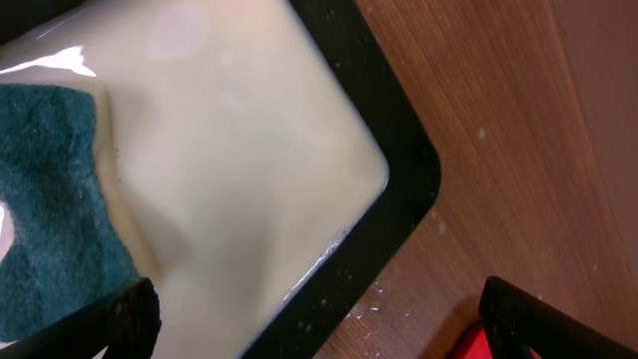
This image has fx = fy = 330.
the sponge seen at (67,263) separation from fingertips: 4 inches
